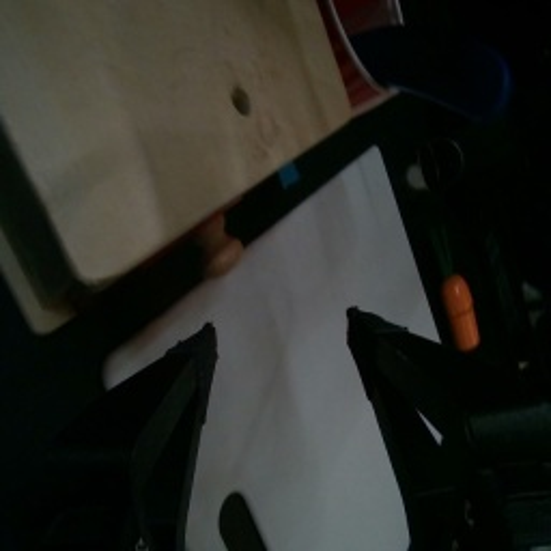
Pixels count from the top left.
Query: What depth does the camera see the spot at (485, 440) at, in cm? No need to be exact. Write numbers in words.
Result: Seven centimetres.
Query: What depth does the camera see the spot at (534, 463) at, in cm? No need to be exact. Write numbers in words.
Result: Seven centimetres.
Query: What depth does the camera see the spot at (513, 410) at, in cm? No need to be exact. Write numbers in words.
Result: Seven centimetres.
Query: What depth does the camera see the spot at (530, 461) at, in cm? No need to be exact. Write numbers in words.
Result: Seven centimetres.
